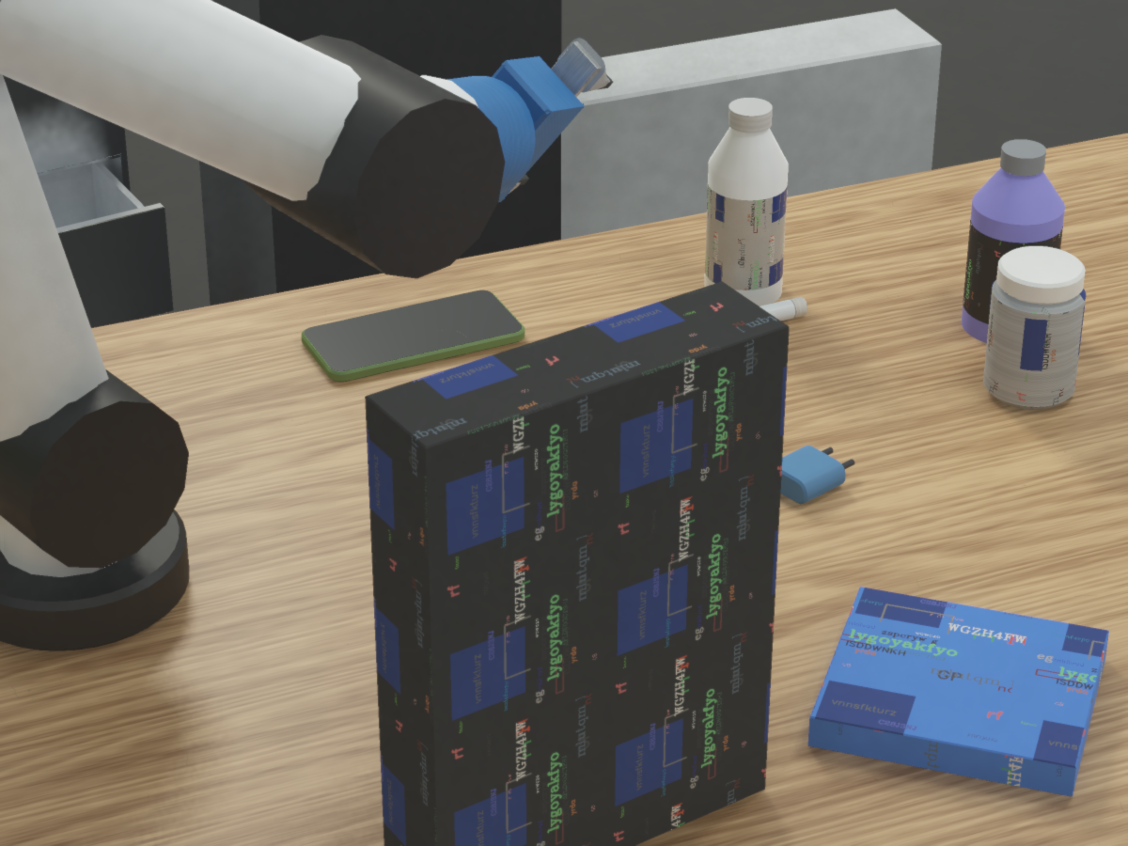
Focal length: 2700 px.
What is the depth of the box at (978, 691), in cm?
149.2
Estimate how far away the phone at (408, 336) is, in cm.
194.2
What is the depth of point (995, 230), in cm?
182.7
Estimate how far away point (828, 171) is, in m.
3.454
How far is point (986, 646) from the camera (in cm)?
153.3
